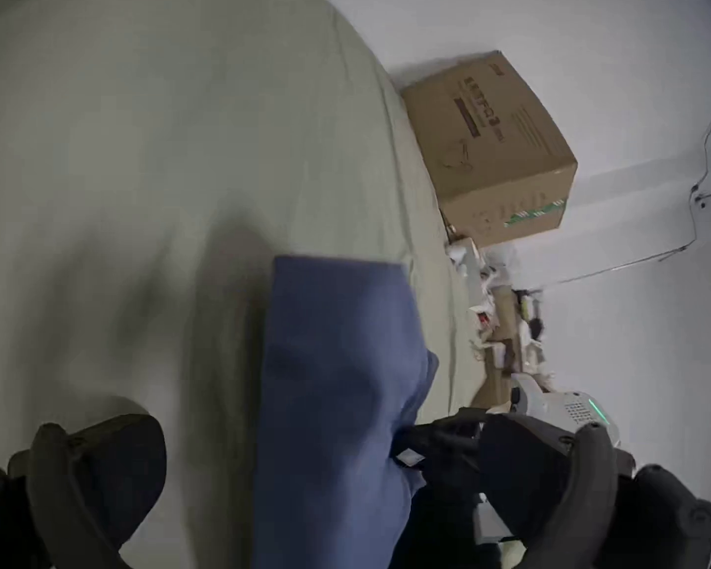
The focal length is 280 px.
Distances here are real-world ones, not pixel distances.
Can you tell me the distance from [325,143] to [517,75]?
1068 millimetres

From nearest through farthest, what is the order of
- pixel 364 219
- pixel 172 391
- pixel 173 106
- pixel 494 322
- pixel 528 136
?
pixel 172 391 → pixel 173 106 → pixel 364 219 → pixel 528 136 → pixel 494 322

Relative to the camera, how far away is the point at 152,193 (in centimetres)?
8.9

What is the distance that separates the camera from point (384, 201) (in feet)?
1.110

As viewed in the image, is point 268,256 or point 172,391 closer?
point 172,391

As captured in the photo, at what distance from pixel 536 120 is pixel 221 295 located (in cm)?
106.0

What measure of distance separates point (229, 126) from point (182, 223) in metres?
0.075

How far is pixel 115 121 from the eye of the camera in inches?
2.91

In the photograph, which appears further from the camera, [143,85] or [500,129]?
[500,129]

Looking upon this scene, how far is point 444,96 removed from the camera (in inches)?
35.75

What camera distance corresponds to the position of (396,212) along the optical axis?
37.0cm

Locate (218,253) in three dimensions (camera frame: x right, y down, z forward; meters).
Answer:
(-0.060, -0.014, 0.114)

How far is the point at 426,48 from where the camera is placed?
0.818 meters

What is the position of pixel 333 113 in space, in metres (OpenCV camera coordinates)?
(-0.020, -0.190, 0.275)

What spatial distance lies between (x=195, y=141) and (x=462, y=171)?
2.901 ft

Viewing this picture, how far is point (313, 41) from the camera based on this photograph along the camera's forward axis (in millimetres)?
304

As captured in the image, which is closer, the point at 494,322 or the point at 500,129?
the point at 500,129

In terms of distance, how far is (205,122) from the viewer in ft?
0.390

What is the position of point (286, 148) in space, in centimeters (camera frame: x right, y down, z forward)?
(-4.7, -9.7, 18.0)

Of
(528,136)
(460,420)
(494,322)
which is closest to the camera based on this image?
(460,420)

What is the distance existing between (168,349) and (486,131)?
1.040 meters

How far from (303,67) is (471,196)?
71.5cm

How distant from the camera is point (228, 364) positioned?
106 mm
